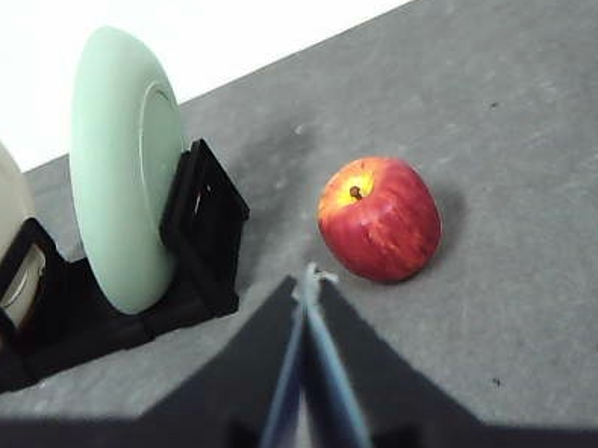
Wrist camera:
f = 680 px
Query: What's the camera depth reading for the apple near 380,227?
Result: ~38.3 centimetres
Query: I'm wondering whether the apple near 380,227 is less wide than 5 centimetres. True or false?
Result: false
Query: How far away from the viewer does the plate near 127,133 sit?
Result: ~40.6 centimetres
